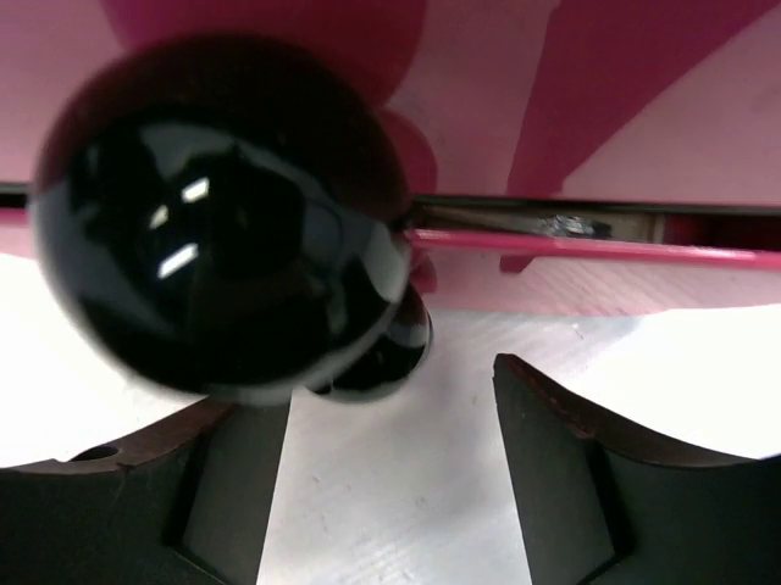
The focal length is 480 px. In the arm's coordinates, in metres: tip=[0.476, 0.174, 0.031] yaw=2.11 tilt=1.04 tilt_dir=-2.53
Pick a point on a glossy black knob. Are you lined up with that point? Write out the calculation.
Glossy black knob: pixel (221, 179)
Where the gripper would land, going straight down: (403, 375)
Gap right in the picture: about -0.008 m
Gap up in the picture: about 0.019 m
Picture right, in the arm's axes = (cos(yaw), sin(yaw)) = (cos(2.11), sin(2.11)) = (-0.513, 0.858)
Picture up, in the arm's axes = (-sin(yaw), cos(yaw)) = (-0.858, -0.513)
Move = gap right * picture right + gap up * picture up = -0.008 * (-0.513, 0.858) + 0.019 * (-0.858, -0.513) = (-0.012, -0.017) m
Target = tip + move = (0.476, 0.174) + (-0.012, -0.017) = (0.464, 0.157) m
Length of the move = sqrt((-0.012)^2 + (-0.017)^2) = 0.021 m
Lined up (within 0.02 m)? 0.021 >= 0.02, so no
